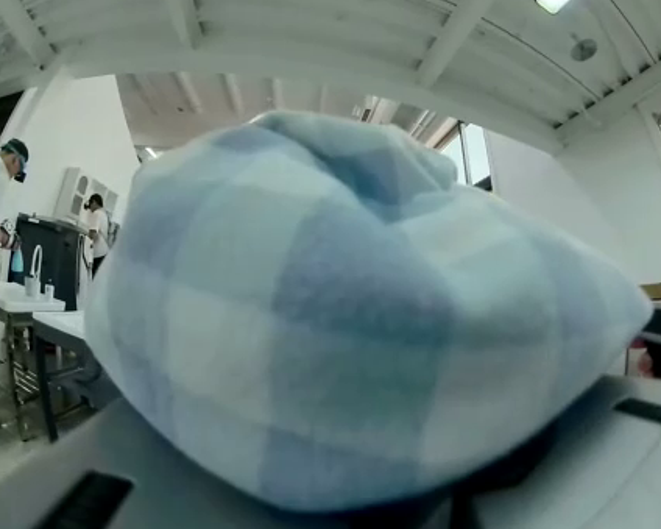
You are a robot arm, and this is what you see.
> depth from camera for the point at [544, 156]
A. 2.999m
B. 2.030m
B. 2.030m
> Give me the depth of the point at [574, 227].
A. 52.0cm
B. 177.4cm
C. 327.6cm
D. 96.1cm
B. 177.4cm
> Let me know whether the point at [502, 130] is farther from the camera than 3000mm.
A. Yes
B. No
B. No
